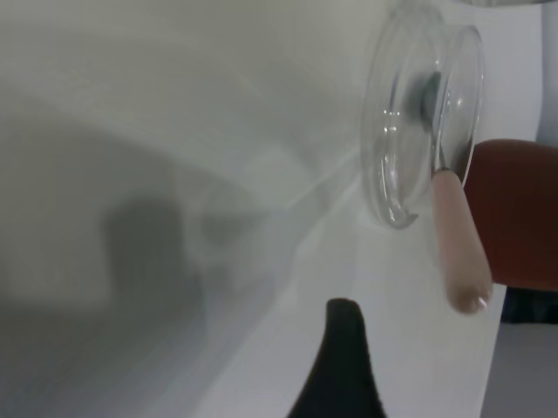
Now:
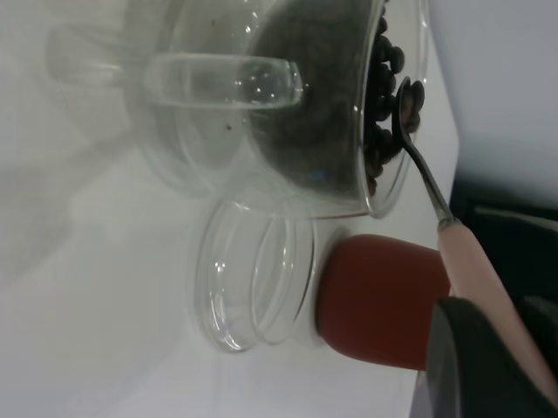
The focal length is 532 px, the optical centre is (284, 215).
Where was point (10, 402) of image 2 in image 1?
[205, 163]
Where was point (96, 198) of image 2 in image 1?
out of view
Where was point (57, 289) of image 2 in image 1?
[257, 32]
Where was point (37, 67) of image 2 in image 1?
out of view
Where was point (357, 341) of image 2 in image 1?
[500, 251]
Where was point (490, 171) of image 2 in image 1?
out of view
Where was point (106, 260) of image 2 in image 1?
[300, 26]
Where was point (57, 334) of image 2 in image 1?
[253, 98]
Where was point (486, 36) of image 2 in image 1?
out of view
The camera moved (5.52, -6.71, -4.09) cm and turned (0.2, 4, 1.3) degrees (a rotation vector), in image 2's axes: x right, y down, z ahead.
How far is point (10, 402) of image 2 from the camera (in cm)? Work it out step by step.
Match in image 1: (205, 163)
Lens distortion: small
With the camera's turn undone = (205, 163) rotated by (-0.2, -4, -1.3) degrees = (165, 166)
Parallax in y = 166 - 402 = -236 px
Pixels from centre = 166 - 215 = -49 px
Depth = (focal length * move down - pixels from centre * move ahead) / parallax = (532 * (-6.71) - (-49) * (-4.09)) / (-236) = (-3569.72 - 200.41) / (-236) = -3770.13 / (-236) = 16.0 cm
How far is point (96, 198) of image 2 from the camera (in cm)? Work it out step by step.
Match in image 1: out of view, so can't triangulate
Depth: about 17.8 cm
